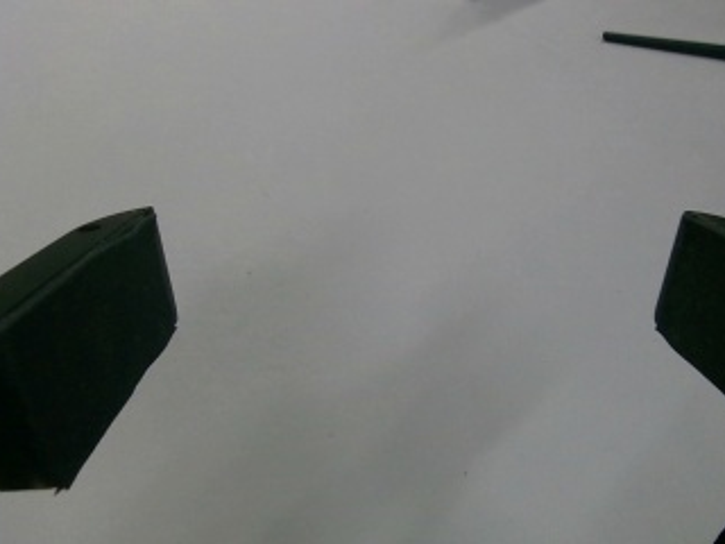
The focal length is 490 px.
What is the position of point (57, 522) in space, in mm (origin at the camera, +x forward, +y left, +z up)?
(154, 93, -76)

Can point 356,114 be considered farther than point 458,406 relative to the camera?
Yes

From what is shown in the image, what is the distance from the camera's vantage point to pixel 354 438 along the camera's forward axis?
16.8cm

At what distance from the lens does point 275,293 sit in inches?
7.95

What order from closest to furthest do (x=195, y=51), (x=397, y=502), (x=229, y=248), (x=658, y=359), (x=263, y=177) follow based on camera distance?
(x=397, y=502)
(x=658, y=359)
(x=229, y=248)
(x=263, y=177)
(x=195, y=51)

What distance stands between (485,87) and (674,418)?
20.0 cm

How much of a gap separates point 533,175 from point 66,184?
225 mm

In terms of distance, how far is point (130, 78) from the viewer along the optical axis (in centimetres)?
28.7

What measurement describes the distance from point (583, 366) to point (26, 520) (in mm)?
193

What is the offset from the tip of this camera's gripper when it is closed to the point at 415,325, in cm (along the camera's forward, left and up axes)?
(8.6, -1.1, -2.6)

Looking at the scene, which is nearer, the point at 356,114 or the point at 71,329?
the point at 71,329

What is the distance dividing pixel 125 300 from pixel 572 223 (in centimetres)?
20.0

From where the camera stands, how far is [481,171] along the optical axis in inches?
9.57

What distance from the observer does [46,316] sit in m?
0.062

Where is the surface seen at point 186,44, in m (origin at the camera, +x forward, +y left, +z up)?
(0.308, 0.108, 0.141)

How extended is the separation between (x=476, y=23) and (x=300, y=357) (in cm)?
25.9

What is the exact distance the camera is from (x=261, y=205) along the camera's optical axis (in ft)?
0.756

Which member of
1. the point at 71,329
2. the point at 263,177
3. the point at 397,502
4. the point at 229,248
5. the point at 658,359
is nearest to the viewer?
the point at 71,329

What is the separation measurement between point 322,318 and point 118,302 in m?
0.123

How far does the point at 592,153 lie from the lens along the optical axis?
0.824 ft

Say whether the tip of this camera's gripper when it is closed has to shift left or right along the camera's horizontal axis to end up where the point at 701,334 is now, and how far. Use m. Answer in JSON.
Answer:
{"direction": "right", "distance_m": 0.044}

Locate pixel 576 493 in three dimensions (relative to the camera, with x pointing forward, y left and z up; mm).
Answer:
(157, -70, -72)

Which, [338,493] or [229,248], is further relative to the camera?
[229,248]

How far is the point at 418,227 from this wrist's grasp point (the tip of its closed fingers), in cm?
11.7

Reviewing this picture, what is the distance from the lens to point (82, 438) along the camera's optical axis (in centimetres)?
6.8

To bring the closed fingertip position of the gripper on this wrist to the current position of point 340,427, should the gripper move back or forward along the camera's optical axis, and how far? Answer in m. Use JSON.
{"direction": "forward", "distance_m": 0.063}

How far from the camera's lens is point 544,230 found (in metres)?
0.221
